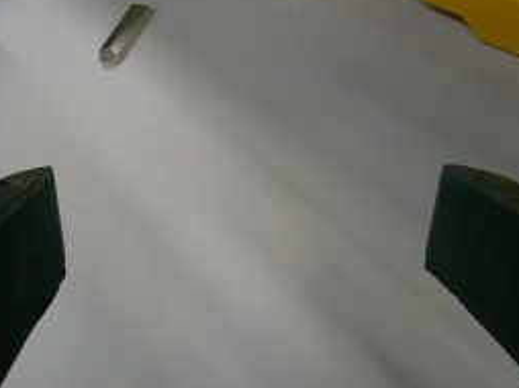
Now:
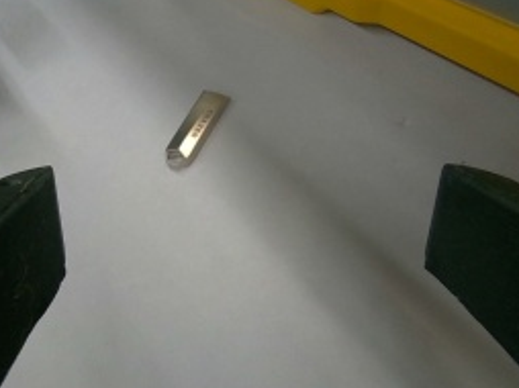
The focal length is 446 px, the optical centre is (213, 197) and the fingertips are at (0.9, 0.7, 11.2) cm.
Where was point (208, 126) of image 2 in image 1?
[135, 31]
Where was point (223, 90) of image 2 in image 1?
[149, 3]
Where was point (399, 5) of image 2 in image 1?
out of view
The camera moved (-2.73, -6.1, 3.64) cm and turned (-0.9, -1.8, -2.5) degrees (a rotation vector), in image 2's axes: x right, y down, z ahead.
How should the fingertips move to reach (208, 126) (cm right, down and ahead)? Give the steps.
Match in image 1: (135, 31)
Lens distortion: small
Without the rotation = (135, 31) rotated by (0.9, 1.8, 2.5) degrees = (156, 21)
Parallax in y = 21 - 126 = -105 px
Pixels from centre = 21 - 197 = -176 px
Depth = (focal length * move down - pixels from centre * move ahead) / parallax = (446 * (-6.1) - (-176) * 3.64) / (-105) = (-2720.6 - (-640.64)) / (-105) = -2079.96 / (-105) = 19.8 cm
Right of the camera = (x - centre x) * depth / focal length = (208 - 213) * 19.8 / 446 = -0.2 cm
Down from the camera = (y - centre y) * depth / focal length = (126 - 197) * 19.8 / 446 = -3.2 cm
From the fingertips = (right, down, depth) - fingertips = (-0.2, -3.2, 19.8) - (0.9, 0.7, 11.2) = (-1.1, -3.9, 8.6) cm
Would closing now pinch that exact spot? no
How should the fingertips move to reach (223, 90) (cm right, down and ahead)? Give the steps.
Match in image 1: (149, 3)
Lens distortion: small
Without the rotation = (149, 3) rotated by (0.9, 1.8, 2.5) degrees = (172, -7)
Parallax in y = -7 - 90 = -97 px
Pixels from centre = -7 - 197 = -204 px
Depth = (focal length * move down - pixels from centre * move ahead) / parallax = (446 * (-6.1) - (-204) * 3.64) / (-97) = (-2720.6 - (-742.56)) / (-97) = -1978.04 / (-97) = 20.4 cm
Right of the camera = (x - centre x) * depth / focal length = (223 - 213) * 20.4 / 446 = 0.5 cm
Down from the camera = (y - centre y) * depth / focal length = (90 - 197) * 20.4 / 446 = -4.9 cm
From the fingertips = (right, down, depth) - fingertips = (0.5, -4.9, 20.4) - (0.9, 0.7, 11.2) = (-0.4, -5.6, 9.2) cm
Would closing now pinch that exact spot? no
